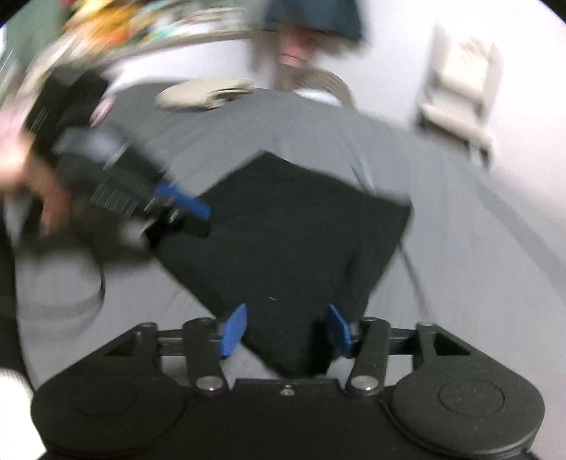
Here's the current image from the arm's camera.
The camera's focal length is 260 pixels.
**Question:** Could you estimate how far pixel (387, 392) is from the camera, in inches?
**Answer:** Estimated at 2.1 in.

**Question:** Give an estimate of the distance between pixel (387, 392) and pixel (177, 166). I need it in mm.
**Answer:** About 349 mm.

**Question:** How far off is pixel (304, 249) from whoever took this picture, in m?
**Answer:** The camera is 0.209 m from pixel (304, 249).

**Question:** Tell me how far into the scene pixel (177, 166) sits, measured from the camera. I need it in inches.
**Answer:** About 12.6 in.

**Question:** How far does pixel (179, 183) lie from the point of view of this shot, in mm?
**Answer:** That's 295 mm.

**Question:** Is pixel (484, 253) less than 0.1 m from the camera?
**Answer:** no

